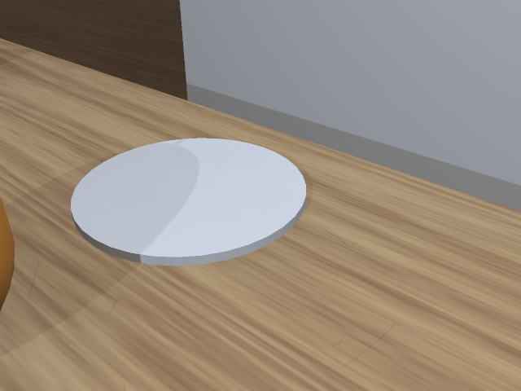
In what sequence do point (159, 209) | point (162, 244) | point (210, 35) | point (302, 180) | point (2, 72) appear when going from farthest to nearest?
point (210, 35) → point (2, 72) → point (302, 180) → point (159, 209) → point (162, 244)

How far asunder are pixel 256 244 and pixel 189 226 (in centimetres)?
2.8

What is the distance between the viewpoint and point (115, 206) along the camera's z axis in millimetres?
222

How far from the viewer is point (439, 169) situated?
0.615m

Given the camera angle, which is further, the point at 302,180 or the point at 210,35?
the point at 210,35

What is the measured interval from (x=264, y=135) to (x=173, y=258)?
11.8 centimetres

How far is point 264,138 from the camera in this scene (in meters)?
0.287

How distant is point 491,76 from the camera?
1.756 feet

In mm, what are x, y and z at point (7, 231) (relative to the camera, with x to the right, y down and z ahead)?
(-71, 10, 150)

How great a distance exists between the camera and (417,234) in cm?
21.0

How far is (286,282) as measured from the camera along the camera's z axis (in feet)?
0.609

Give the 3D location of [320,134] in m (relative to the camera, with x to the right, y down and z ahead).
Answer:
(0.080, -0.081, 0.710)

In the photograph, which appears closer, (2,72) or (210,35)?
(2,72)

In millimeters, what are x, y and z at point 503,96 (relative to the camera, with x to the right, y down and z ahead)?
(244, -99, 535)

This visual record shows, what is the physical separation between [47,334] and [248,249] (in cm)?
7.4

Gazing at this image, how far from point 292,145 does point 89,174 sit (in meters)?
0.103

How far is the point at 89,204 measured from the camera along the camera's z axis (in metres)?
0.223

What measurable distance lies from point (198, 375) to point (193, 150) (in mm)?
138

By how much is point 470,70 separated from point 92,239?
466 mm

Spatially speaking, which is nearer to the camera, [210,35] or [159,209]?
[159,209]

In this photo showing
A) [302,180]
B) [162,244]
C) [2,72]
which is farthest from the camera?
[2,72]

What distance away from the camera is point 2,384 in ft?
0.488

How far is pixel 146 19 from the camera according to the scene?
371.6 cm
